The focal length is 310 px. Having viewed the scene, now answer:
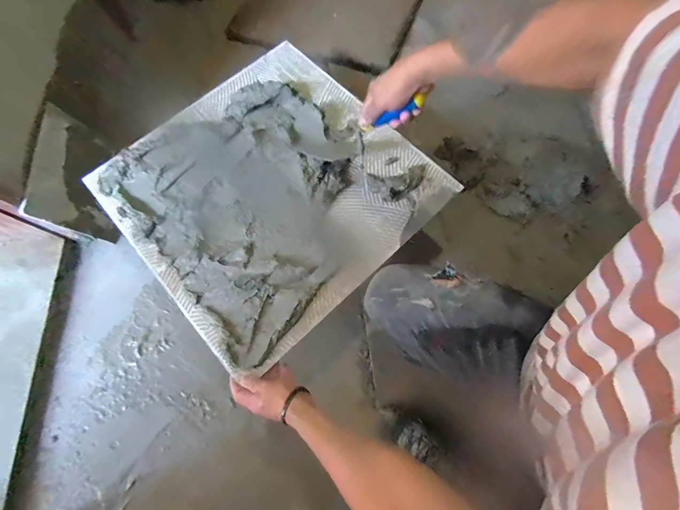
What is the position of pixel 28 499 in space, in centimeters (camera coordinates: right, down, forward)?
(-68.7, 53.9, 69.1)

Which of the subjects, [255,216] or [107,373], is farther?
[107,373]

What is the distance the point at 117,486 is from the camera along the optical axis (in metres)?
0.698

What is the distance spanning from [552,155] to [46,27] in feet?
4.585

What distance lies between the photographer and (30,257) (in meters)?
0.828

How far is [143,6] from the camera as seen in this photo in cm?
104.6

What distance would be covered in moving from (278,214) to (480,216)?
0.559 meters

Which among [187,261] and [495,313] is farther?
[187,261]

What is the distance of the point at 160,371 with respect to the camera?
77.6 centimetres

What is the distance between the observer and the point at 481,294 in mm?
482

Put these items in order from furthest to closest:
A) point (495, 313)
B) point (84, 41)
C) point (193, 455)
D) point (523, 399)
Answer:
point (84, 41) → point (193, 455) → point (495, 313) → point (523, 399)

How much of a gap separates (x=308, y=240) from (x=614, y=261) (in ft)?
1.589

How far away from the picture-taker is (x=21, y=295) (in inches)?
31.64

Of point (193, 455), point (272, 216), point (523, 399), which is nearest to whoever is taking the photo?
point (523, 399)

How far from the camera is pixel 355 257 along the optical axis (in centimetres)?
64.6

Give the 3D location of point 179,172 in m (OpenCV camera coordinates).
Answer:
(-0.353, -0.181, 0.691)

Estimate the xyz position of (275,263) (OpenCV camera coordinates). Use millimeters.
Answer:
(-123, 17, 599)

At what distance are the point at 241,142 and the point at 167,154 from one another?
0.175 metres

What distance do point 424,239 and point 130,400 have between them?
33.12 inches

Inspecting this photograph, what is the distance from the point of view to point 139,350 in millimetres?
800

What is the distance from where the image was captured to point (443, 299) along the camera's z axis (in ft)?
1.599

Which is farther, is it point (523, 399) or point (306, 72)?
point (306, 72)

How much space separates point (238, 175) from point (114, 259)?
47.1cm
